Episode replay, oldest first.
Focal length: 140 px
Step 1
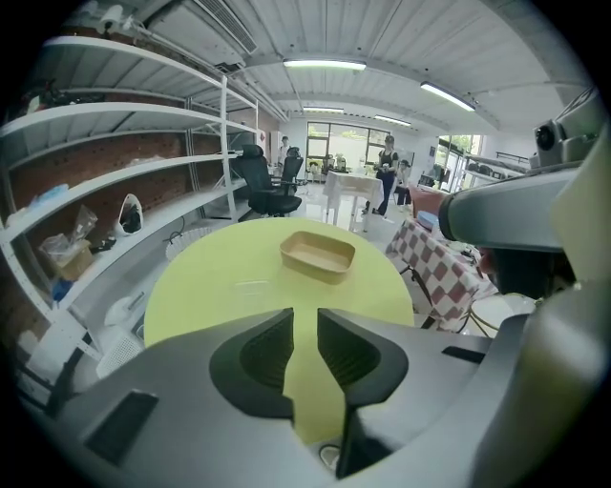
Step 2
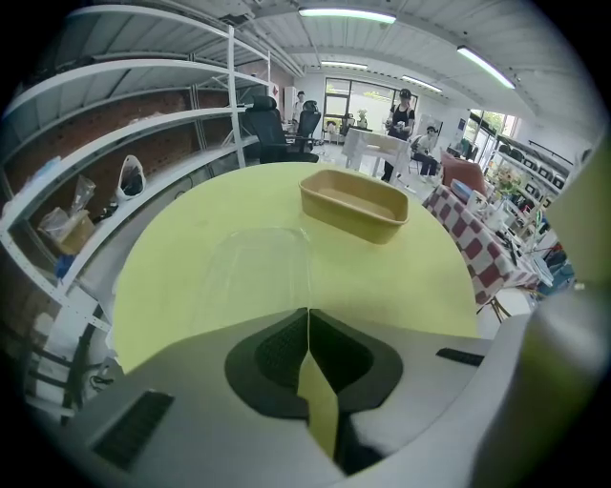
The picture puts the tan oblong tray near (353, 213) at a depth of 0.6 feet.
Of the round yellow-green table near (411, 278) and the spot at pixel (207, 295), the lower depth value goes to the spot at pixel (207, 295).
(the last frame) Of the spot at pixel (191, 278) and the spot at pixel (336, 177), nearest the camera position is the spot at pixel (191, 278).
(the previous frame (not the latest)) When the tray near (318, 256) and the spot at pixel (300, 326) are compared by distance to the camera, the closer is the spot at pixel (300, 326).
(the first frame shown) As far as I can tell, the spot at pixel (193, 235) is 3.6 feet from the camera.
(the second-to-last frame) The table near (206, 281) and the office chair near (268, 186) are 5.8 feet apart.
